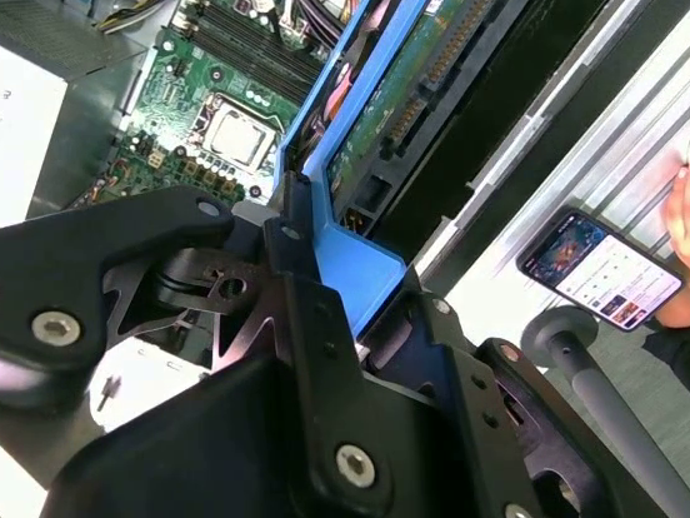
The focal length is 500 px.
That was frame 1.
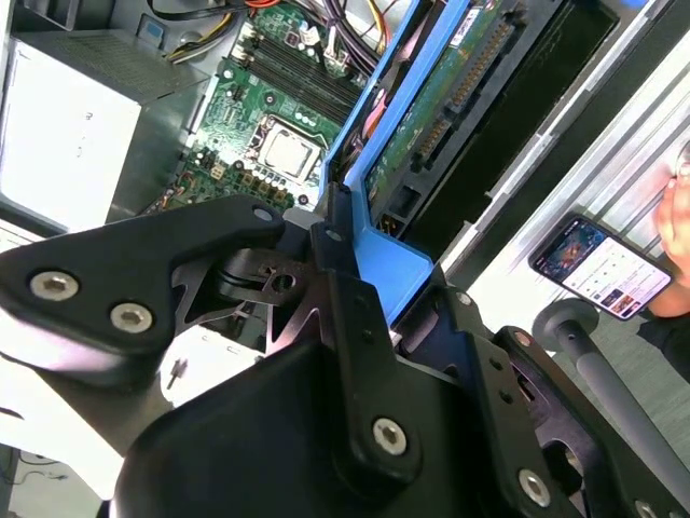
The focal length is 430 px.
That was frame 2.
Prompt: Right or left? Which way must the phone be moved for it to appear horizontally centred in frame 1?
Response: left

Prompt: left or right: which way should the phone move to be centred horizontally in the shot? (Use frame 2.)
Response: left

